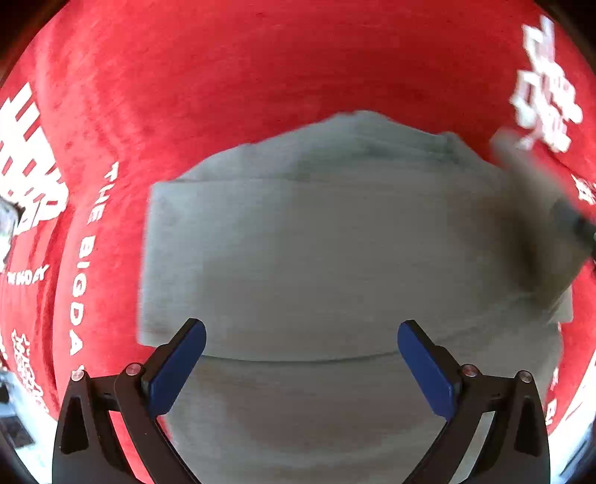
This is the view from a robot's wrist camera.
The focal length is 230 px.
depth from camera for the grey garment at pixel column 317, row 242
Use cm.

Approximately 20.5 cm.

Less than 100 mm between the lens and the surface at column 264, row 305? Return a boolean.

False

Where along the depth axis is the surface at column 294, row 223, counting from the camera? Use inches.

Approximately 8.2 in.

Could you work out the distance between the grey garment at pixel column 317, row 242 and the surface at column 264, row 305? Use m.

Approximately 0.072 m.

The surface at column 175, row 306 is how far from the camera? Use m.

Approximately 0.188 m.

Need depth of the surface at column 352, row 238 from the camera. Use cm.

Approximately 20.6 cm.

